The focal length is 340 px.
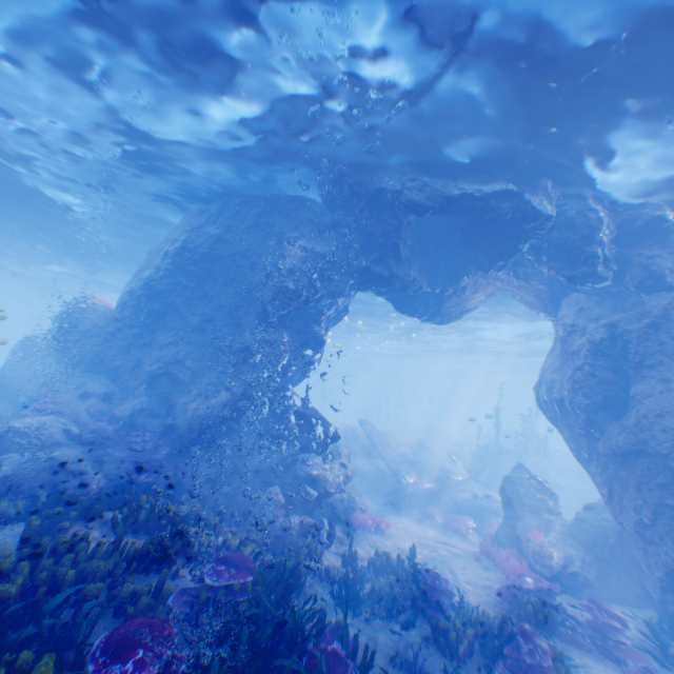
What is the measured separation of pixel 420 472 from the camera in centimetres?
2378

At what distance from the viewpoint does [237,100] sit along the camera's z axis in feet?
29.7

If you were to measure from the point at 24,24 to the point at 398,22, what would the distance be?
28.0ft

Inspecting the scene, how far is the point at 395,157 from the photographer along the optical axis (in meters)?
10.3

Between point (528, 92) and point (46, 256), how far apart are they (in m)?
32.0

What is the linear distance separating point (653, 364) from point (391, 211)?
9222 mm

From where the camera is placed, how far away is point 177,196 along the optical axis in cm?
1436

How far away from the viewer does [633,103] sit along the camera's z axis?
764 centimetres

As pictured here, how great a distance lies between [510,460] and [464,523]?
14.5 meters

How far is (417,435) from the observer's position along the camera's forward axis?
4500 centimetres

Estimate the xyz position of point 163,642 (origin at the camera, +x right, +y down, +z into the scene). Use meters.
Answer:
(-1.95, 3.44, 3.79)

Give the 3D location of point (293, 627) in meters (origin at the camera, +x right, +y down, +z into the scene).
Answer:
(-0.63, 4.21, 4.89)

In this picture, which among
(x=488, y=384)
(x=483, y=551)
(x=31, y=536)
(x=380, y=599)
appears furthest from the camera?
(x=488, y=384)

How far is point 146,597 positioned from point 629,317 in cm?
1433

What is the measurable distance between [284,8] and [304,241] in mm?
6654

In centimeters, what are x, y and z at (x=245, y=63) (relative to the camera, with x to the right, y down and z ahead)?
(-215, -646, 797)

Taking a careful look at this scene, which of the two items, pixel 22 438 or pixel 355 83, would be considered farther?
pixel 22 438

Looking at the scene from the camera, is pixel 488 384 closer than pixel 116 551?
No

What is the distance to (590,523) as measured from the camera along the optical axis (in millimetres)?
12555

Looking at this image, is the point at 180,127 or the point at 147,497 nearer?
the point at 147,497

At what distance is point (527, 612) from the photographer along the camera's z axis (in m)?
8.96

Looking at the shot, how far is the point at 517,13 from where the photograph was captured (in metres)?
6.25

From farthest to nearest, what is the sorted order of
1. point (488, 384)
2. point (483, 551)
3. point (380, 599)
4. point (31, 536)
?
point (488, 384), point (483, 551), point (380, 599), point (31, 536)
